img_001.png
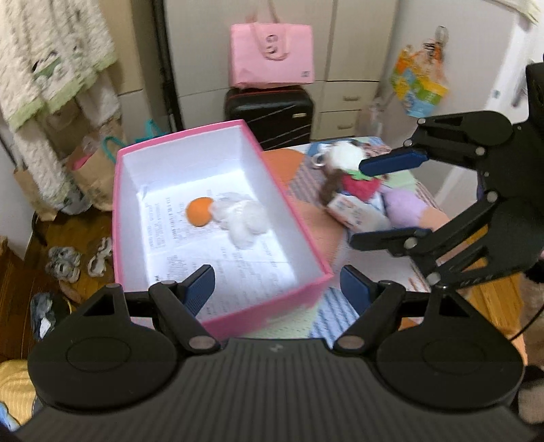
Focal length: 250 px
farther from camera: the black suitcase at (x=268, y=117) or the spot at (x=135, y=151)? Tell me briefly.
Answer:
The black suitcase at (x=268, y=117), by depth.
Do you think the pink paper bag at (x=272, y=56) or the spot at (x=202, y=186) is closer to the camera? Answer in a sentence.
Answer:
Pretty sure it's the spot at (x=202, y=186).
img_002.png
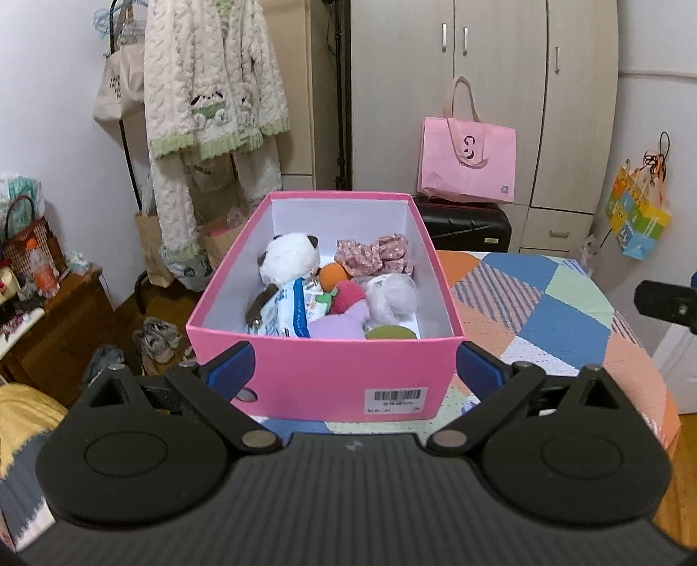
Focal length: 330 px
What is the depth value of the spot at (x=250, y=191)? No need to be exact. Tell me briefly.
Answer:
About 1216 millimeters from the camera.
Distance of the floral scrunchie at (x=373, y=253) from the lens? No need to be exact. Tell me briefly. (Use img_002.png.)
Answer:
Roughly 381 millimeters from the viewpoint.
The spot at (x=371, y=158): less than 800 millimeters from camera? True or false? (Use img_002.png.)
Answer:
False.
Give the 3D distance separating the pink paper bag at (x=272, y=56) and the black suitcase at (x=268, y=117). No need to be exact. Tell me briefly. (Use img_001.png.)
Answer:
Estimated: 246 millimeters.
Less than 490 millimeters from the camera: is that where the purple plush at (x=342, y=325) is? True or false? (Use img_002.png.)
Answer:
True.
